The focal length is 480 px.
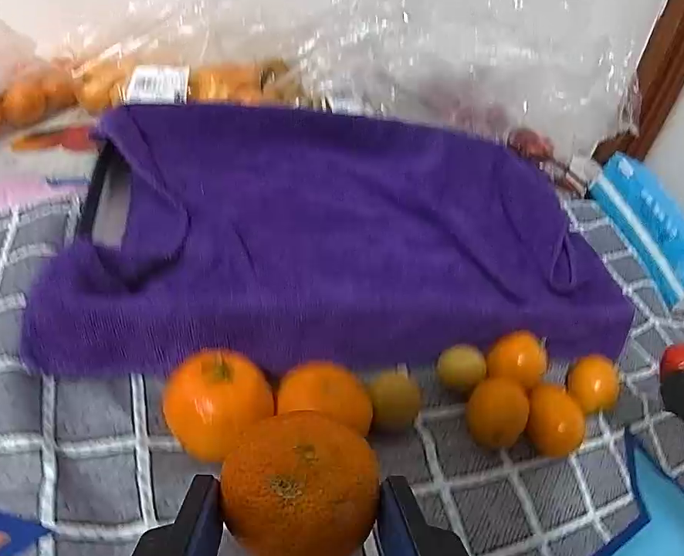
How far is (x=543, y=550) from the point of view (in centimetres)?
17.9

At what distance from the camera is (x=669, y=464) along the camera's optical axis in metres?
0.235

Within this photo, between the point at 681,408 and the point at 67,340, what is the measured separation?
0.855 ft

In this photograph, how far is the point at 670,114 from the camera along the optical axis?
1.838 ft

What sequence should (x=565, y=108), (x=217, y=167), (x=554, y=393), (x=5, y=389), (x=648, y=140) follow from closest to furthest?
(x=5, y=389), (x=554, y=393), (x=217, y=167), (x=565, y=108), (x=648, y=140)

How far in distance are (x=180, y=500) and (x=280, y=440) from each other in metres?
0.087

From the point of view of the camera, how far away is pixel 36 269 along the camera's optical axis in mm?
213

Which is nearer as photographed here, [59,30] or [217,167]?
[217,167]

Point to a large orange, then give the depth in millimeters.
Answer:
[299,502], 89 millimeters

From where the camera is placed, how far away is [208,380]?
0.166 metres

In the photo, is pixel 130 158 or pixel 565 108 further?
pixel 565 108

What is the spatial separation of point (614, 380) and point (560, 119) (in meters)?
0.365

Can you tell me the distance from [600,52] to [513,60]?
0.203 metres

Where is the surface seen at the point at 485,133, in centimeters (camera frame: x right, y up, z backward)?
(13.7, 14.0, -42.4)

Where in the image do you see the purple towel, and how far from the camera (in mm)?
(323, 249), 280 mm

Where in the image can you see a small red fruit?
[681, 359]

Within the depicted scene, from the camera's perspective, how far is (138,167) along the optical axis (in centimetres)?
26.6

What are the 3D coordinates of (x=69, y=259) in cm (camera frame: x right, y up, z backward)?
(-11.8, 1.3, -18.4)

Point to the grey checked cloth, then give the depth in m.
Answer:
(14,294), 0.200 m

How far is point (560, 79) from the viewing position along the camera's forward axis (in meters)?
0.480

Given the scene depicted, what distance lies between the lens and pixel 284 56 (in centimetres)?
40.3
